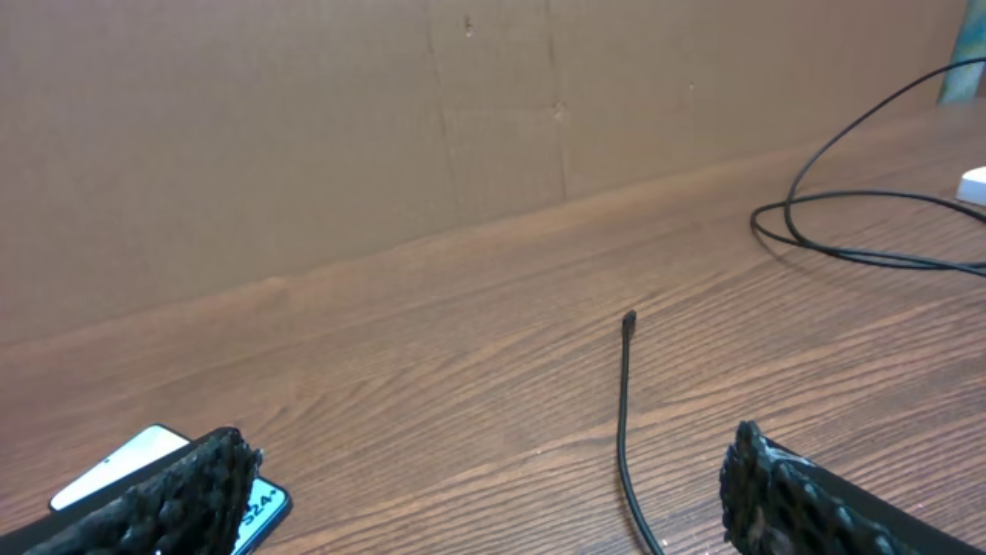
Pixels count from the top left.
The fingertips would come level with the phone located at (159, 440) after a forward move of 19.7 centimeters.
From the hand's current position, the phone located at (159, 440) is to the left.
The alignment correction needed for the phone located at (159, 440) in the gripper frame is 24.0 centimeters to the left and 18.8 centimeters down.
